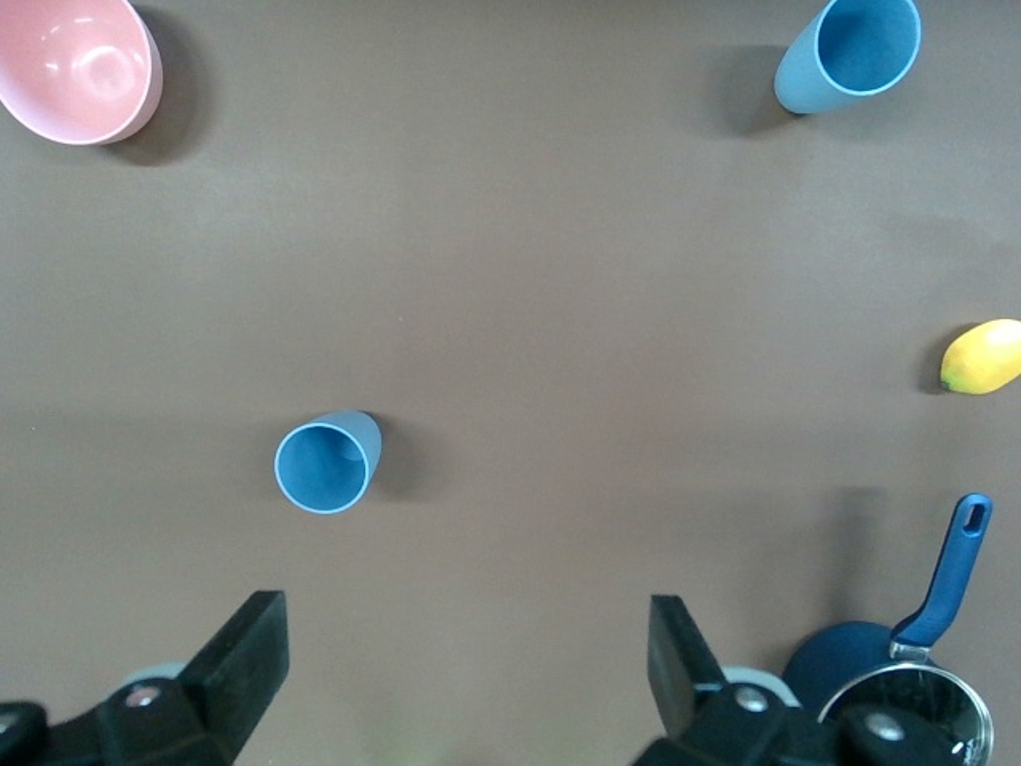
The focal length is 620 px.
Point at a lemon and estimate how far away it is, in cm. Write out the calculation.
Pixel: (981, 358)
Edges: (980, 324), (980, 394)
Size in the image = 394 - 324 = 70 px
True size ≈ 6.6 cm
Distance = focal length * true size / size in the image = 620 * 6.6 / 70 = 58.5 cm
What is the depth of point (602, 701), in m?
0.67
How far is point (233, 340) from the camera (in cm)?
59.9
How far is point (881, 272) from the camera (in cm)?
58.7
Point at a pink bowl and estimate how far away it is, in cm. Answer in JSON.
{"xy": [77, 67], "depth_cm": 54.1}
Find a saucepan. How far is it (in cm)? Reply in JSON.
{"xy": [892, 688], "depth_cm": 58.2}
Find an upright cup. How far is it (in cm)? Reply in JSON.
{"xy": [329, 463], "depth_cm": 58.1}
